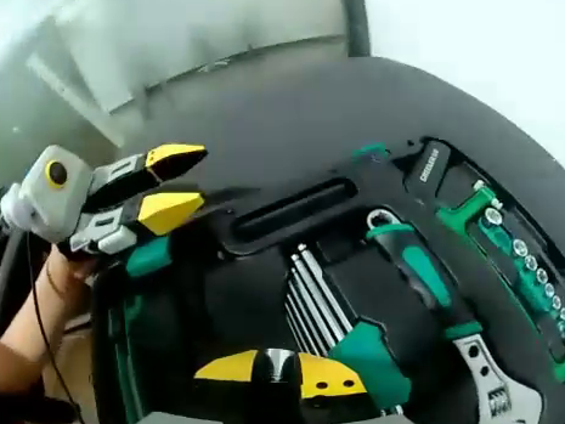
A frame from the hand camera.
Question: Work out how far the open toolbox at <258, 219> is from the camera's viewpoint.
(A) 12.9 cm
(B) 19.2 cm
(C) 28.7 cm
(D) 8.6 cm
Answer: B

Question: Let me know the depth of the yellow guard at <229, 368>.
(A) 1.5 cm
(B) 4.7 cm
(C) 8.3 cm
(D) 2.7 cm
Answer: C

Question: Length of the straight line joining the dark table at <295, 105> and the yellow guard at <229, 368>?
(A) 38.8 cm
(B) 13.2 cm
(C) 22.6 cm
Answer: A

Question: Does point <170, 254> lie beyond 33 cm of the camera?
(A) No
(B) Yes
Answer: A

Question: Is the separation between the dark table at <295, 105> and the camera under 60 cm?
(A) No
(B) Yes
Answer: B

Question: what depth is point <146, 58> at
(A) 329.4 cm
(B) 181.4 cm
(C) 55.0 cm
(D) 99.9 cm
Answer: C

